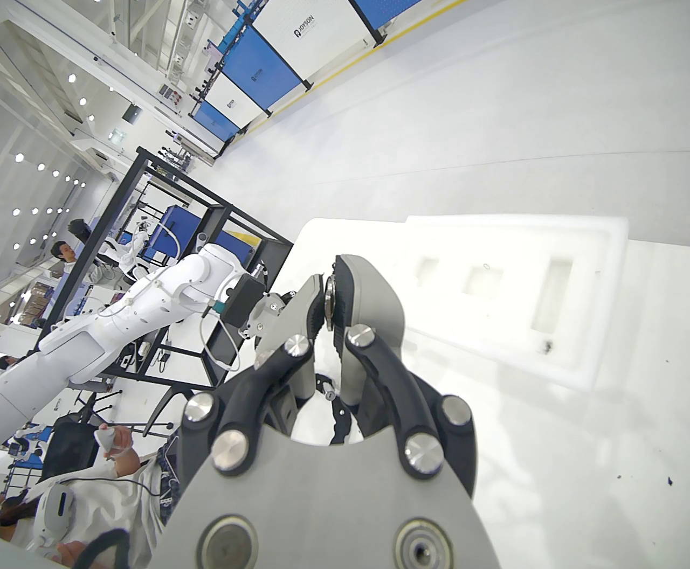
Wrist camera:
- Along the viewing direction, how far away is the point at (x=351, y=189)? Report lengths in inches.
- 71.8 in.
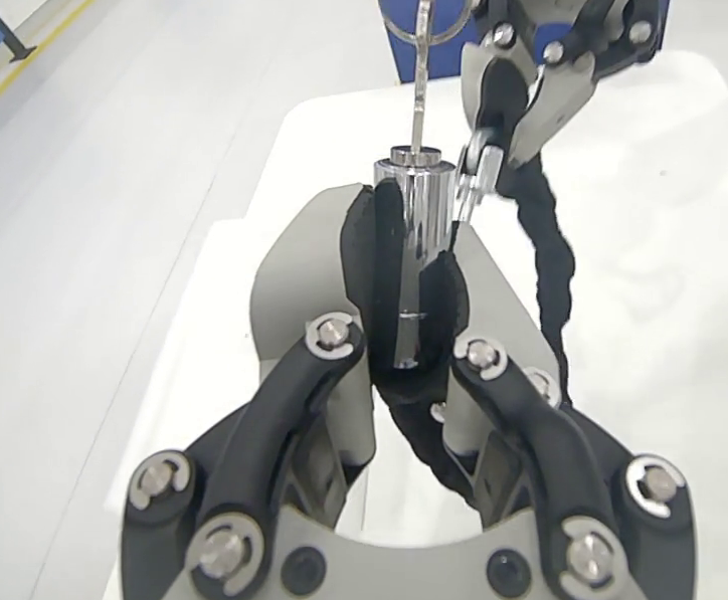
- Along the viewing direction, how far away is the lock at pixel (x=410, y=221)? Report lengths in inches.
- 4.4 in.
